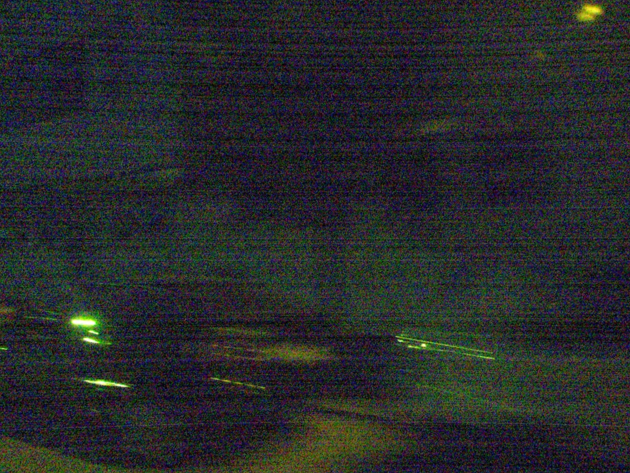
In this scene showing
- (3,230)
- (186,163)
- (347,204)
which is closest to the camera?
(347,204)

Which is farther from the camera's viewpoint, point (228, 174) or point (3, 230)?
point (3, 230)

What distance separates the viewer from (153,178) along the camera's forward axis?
1225 cm

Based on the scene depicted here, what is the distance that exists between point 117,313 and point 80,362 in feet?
1.55

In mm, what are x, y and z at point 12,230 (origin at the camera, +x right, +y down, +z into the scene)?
(-9626, -158, 17700)

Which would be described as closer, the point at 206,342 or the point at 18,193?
the point at 206,342

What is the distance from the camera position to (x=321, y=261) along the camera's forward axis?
10399 mm

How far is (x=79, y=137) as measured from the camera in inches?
540

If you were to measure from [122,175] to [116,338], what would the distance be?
30.4 feet

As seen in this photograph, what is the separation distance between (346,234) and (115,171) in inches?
241

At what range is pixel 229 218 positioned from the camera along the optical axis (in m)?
11.9

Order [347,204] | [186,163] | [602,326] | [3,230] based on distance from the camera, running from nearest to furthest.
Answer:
1. [602,326]
2. [347,204]
3. [186,163]
4. [3,230]

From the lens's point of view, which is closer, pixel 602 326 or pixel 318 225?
pixel 602 326

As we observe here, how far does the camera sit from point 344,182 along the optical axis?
8.37 m

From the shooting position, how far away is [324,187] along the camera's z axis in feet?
28.4

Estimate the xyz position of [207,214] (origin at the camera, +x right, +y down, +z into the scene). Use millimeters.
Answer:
(-2441, -471, 12325)

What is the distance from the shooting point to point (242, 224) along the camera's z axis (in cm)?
1165

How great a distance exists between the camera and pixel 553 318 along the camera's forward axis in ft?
7.18

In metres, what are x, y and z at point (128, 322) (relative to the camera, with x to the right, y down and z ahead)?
(-1.62, 0.73, 4.71)

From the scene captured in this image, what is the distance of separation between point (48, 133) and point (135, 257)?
3.98 m

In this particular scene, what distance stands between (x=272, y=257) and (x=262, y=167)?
2.95 metres

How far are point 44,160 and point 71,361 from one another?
37.9 feet

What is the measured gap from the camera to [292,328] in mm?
4512
